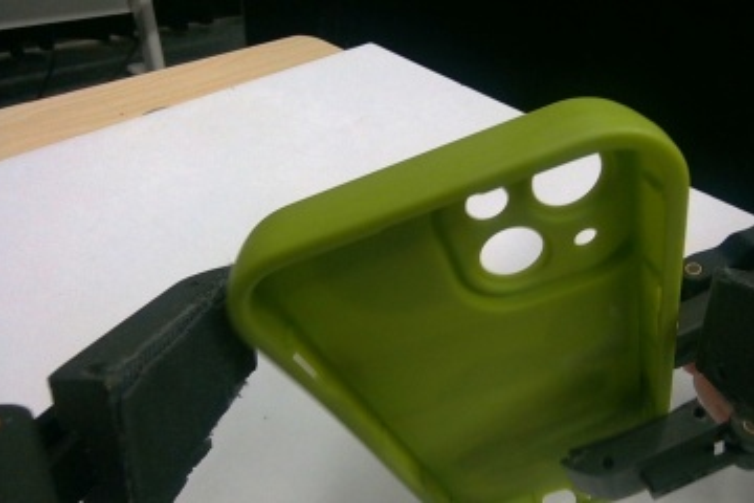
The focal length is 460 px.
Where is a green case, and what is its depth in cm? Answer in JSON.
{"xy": [482, 359], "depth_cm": 11.1}
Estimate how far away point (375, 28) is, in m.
1.272
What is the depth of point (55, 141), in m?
0.334
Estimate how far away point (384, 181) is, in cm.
7.4
